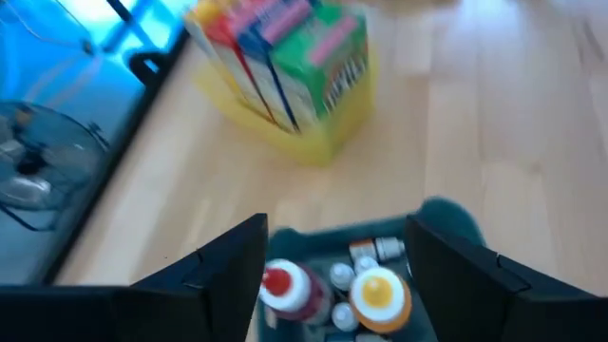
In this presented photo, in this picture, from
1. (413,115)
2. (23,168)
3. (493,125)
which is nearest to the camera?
(493,125)

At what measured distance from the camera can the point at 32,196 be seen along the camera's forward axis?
55.16 inches

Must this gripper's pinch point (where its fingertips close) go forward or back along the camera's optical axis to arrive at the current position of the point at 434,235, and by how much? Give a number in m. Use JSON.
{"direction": "back", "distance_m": 0.023}

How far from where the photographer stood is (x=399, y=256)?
24.8 centimetres

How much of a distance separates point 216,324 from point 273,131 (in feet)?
0.936

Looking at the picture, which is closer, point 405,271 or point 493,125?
point 405,271

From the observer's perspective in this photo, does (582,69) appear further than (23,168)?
No

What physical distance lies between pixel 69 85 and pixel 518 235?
2.894 meters

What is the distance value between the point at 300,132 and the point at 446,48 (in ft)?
0.669

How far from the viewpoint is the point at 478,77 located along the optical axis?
327 millimetres

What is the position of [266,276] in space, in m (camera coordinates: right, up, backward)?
(-0.022, -0.056, -0.168)

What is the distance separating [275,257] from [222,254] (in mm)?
163

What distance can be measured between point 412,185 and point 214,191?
21.1 centimetres

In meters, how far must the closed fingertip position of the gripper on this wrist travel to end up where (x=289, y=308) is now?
0.084

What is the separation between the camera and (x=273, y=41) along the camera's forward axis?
0.799 feet

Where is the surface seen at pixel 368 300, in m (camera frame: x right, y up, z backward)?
(0.031, -0.065, -0.157)

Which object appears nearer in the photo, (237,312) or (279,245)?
(237,312)

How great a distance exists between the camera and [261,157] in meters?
0.352

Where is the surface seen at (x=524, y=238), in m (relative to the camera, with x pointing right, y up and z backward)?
(0.172, -0.051, -0.239)

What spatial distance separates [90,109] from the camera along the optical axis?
6.668 ft

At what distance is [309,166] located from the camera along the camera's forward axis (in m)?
0.327

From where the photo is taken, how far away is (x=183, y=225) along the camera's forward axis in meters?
0.333

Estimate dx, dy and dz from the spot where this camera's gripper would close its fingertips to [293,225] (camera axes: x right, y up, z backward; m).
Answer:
(-0.023, -0.031, -0.189)

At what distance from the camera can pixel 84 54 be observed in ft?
8.071

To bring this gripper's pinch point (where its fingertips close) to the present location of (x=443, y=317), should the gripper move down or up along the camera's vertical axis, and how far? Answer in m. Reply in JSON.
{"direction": "down", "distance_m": 0.019}

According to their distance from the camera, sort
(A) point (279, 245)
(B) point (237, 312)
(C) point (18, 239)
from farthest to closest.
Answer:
1. (C) point (18, 239)
2. (A) point (279, 245)
3. (B) point (237, 312)

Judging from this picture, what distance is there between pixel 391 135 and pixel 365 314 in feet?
0.679
